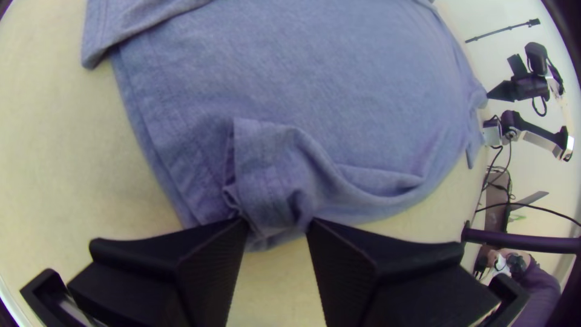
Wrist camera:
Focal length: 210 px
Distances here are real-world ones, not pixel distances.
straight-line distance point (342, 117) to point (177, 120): 12 centimetres
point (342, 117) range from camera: 15 centimetres
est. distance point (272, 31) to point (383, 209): 17 centimetres
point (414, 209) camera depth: 19 centimetres
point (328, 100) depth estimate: 15 centimetres
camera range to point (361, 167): 15 centimetres
